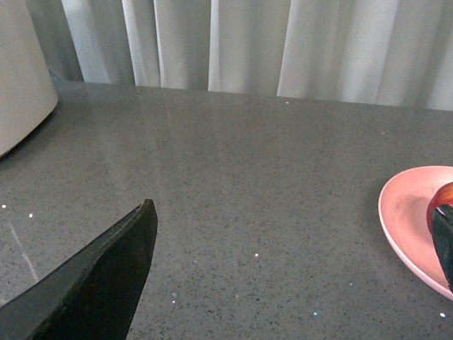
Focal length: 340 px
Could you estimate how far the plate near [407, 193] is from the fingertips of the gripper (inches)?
about 16.3in
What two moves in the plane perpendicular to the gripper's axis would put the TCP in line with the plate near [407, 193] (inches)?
7.6in to the right, then 8.8in down
